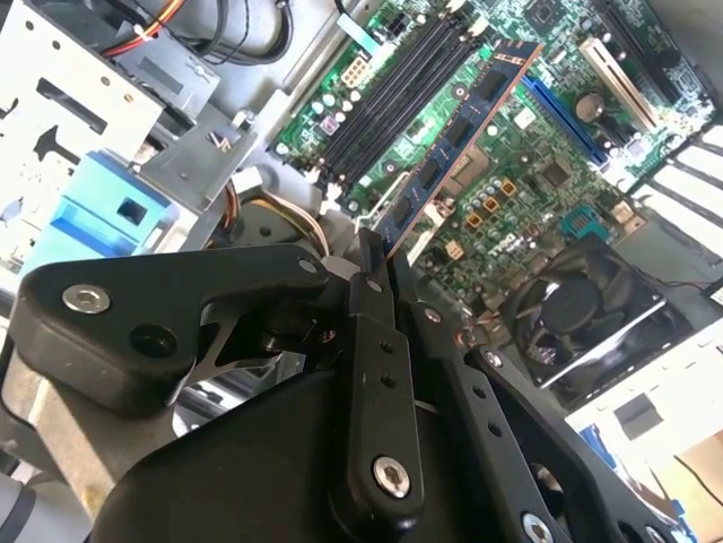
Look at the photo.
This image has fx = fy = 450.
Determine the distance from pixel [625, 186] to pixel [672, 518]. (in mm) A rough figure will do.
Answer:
290
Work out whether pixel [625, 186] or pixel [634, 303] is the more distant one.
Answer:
pixel [625, 186]
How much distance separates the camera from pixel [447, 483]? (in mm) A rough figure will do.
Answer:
73
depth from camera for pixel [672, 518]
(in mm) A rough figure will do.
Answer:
383
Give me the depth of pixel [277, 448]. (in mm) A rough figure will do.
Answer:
67
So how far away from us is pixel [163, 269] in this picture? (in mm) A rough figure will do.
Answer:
84
